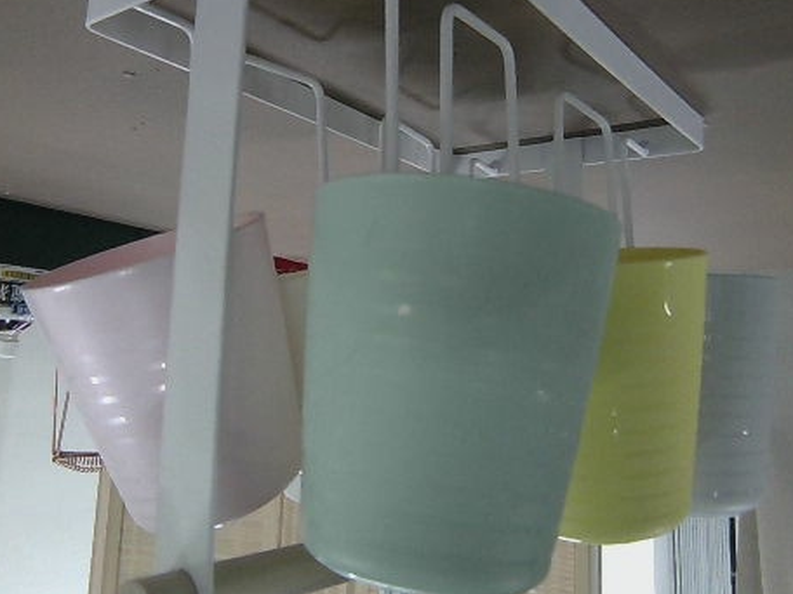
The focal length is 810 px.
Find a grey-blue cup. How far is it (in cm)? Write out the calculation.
Position in the image: (461, 289)
Opposite edges: (306, 371), (584, 403)
Apparent size = √((584 - 306)² + (403 - 371)²) = 280 px
True size ≈ 6.2 cm
Depth = focal length × true size / apparent size = 810 × 6.2 / 280 = 17.9 cm
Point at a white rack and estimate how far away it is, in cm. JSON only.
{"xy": [193, 593], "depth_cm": 18.5}
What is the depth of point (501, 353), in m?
0.163
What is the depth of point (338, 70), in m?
0.320
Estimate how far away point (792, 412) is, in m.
1.189
